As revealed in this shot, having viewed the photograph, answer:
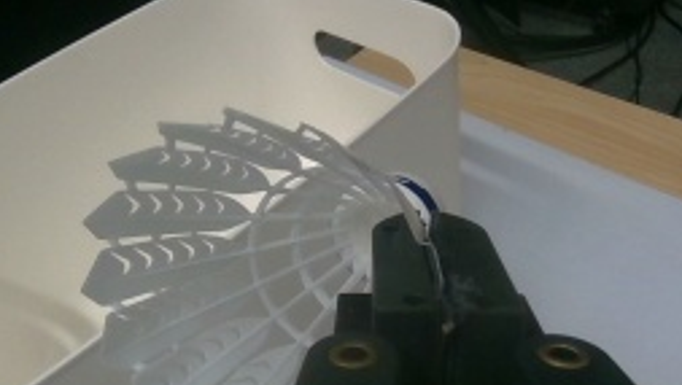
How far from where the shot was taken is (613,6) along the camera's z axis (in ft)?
4.983

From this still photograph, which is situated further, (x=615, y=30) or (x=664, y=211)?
(x=615, y=30)

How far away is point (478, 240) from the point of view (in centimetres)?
10.6

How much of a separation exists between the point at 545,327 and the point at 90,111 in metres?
0.280

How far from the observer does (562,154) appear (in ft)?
1.320

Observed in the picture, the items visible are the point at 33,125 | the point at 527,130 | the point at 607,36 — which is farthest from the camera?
the point at 607,36

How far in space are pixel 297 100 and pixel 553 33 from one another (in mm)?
1395

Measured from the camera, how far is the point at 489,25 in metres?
1.494

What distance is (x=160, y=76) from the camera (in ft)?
1.182

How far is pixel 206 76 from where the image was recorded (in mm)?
382

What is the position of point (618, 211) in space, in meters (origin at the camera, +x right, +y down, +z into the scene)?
(0.173, 0.012, 0.357)

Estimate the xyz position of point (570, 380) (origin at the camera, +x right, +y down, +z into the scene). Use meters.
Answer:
(0.027, 0.022, 0.066)

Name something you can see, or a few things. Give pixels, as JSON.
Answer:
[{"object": "shuttlecock", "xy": [225, 259]}]

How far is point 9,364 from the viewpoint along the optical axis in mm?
303

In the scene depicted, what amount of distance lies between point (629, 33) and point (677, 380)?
60.20 inches

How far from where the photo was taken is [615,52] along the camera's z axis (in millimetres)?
1531

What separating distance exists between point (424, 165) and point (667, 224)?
17.6cm

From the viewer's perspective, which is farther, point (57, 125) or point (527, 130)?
point (527, 130)
